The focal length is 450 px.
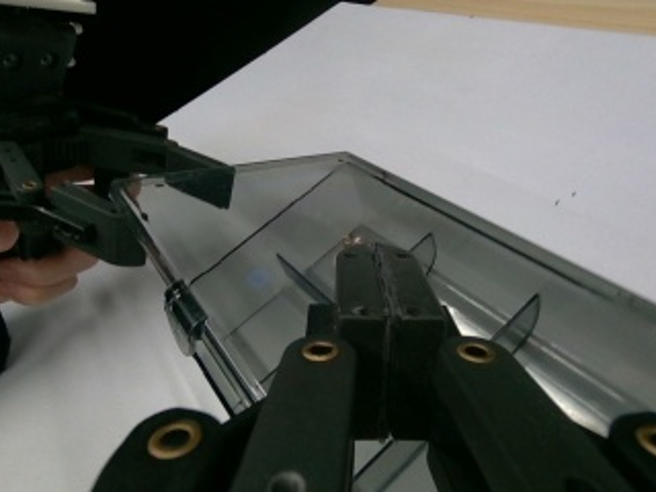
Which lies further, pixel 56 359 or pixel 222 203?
pixel 56 359

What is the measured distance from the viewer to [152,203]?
18.4 centimetres

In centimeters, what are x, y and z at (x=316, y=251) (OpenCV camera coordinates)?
(-0.6, 0.3, 25.3)

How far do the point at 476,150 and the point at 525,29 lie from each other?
0.158 m

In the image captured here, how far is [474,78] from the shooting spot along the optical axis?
13.65 inches

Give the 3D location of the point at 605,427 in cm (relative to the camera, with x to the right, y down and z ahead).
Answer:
(10.2, 6.7, 16.2)

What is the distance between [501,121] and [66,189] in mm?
261

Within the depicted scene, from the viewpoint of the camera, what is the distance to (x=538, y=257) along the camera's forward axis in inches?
6.57

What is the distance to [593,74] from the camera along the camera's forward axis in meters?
0.303

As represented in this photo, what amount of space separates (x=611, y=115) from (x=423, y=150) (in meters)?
0.115

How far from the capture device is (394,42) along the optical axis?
435 mm

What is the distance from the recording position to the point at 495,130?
29.8 centimetres

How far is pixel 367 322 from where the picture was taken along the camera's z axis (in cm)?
7.4

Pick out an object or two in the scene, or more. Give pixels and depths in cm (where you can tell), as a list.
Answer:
- hinge (183,312)
- dividers (527,318): 18.1 cm

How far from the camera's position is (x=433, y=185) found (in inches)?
11.02

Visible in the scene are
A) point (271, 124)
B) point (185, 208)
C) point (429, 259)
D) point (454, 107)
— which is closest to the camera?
point (185, 208)

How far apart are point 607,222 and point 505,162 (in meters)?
0.072

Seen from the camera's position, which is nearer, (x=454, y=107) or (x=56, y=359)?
(x=56, y=359)
